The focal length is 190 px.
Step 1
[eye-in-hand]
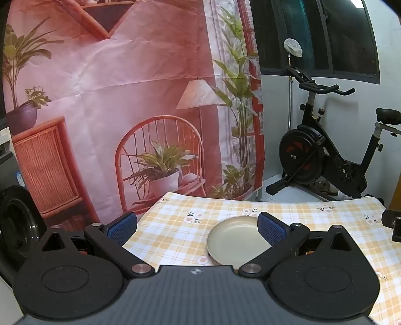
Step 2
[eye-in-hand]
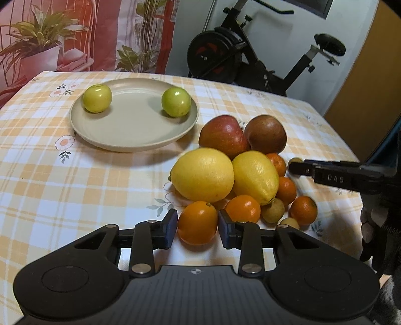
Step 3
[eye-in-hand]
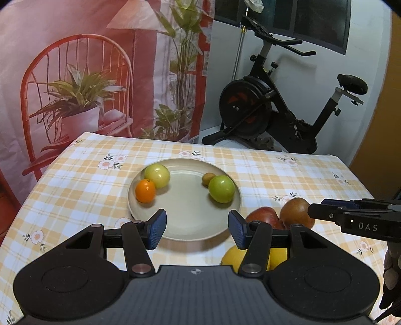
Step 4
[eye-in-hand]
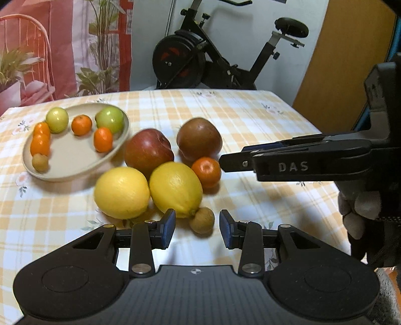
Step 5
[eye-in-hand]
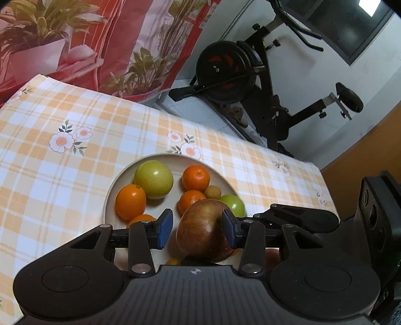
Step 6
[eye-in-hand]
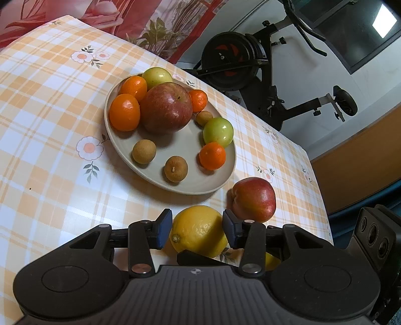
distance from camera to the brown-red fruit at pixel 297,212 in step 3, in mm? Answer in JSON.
{"value_mm": 267}
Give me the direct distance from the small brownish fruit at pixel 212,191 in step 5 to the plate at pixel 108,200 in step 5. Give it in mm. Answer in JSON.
{"value_mm": 140}
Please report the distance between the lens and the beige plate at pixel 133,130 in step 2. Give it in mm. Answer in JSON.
{"value_mm": 251}
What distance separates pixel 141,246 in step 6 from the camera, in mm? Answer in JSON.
{"value_mm": 76}
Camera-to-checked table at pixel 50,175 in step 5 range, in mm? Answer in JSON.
{"value_mm": 186}
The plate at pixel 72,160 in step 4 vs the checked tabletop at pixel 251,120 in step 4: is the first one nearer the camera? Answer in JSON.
{"value": true}
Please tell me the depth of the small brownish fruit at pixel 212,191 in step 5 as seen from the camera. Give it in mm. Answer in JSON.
{"value_mm": 260}
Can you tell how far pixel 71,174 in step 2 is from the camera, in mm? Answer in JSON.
{"value_mm": 186}
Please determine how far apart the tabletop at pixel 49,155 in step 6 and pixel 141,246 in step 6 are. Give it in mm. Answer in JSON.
{"value_mm": 150}
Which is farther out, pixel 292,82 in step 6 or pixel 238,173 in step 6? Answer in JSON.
{"value": "pixel 292,82 in step 6"}
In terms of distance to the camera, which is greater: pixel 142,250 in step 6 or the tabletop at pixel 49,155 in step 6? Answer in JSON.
{"value": "tabletop at pixel 49,155 in step 6"}
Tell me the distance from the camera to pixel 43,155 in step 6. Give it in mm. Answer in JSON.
{"value_mm": 141}
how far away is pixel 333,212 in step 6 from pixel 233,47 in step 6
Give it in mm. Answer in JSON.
{"value_mm": 1253}
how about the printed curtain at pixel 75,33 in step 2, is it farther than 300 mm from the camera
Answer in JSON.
{"value": true}
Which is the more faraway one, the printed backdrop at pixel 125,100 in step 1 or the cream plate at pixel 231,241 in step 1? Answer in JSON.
{"value": "printed backdrop"}
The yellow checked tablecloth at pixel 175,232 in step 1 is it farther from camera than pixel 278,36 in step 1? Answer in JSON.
{"value": false}
